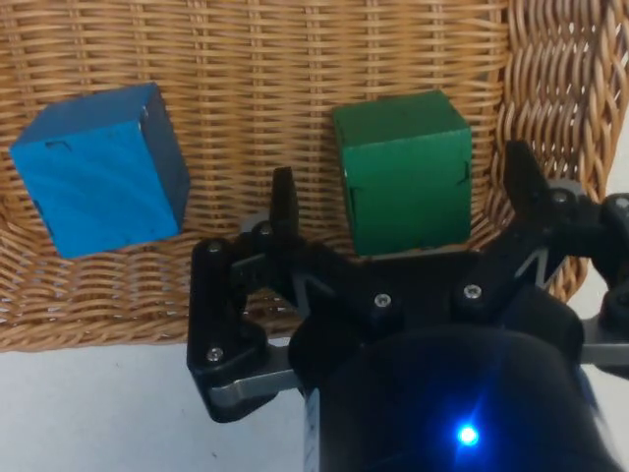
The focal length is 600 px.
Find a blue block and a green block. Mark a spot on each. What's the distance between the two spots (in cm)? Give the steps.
Blue block: at (97, 167), depth ≈ 22.3 cm
Green block: at (403, 167), depth ≈ 23.7 cm
Gap in the image plane ≈ 11.6 cm
Depth gap = 23.7 - 22.3 = 1.4 cm
Distance = sqrt(gap in the image plane^2 + depth gap^2) = sqrt(11.6^2 + 1.4^2) = 11.7 cm
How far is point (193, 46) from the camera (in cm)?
25.9
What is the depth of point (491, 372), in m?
0.111
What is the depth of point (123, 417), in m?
0.382
